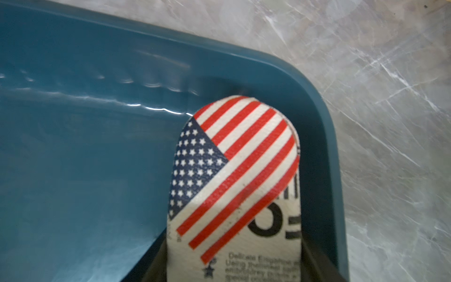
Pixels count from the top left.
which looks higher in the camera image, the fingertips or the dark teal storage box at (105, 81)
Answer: the dark teal storage box at (105, 81)
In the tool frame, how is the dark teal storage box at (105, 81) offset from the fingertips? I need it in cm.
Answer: 9.4 to the left, 7.1 up, 6.6 forward
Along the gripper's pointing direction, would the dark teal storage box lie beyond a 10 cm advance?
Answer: no
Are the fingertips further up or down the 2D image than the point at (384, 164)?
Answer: down
